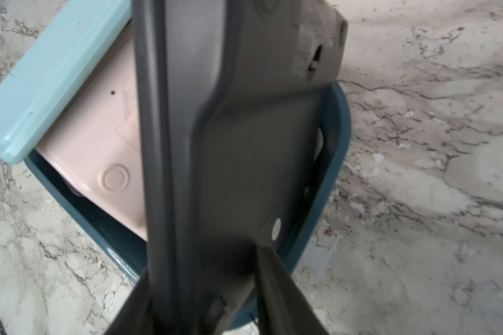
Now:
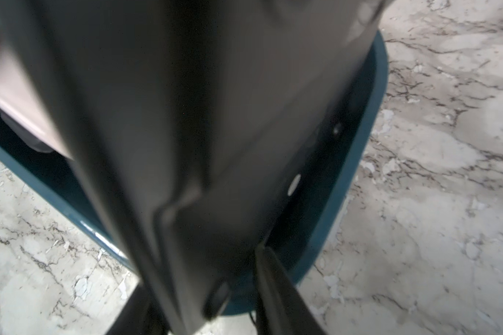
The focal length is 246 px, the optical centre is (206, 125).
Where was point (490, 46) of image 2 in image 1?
[484, 92]
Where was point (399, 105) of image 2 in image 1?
[390, 149]
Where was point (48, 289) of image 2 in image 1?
[84, 300]
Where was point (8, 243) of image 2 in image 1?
[56, 259]
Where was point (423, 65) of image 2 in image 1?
[414, 111]
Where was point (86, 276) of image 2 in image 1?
[113, 291]
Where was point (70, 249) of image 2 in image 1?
[102, 267]
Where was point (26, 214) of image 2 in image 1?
[70, 235]
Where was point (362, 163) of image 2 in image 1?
[353, 204]
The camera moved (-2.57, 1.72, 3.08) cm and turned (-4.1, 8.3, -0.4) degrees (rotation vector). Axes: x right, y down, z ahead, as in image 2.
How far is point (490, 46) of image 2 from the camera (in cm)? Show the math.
Match in image 1: (484, 92)
Lens distortion: small, but non-square pixels can throw off triangulation
Depth by eye ≈ 17.3 cm
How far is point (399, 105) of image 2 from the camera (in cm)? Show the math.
Match in image 1: (390, 149)
Lens distortion: small
With the camera's turn undone = (390, 149) rotated by (4.1, -8.3, 0.4) degrees = (339, 131)
Parallax in x = 339 − 399 = -60 px
Pixels from centre = 339 − 206 = 133 px
Depth = (focal length × move right − pixels from centre × move ahead) ÷ parallax = (246 × (-2.57) − 133 × 3.08) ÷ (-60) = (-632.22 − 409.64) ÷ (-60) = -1041.86 ÷ (-60) = 17.4 cm
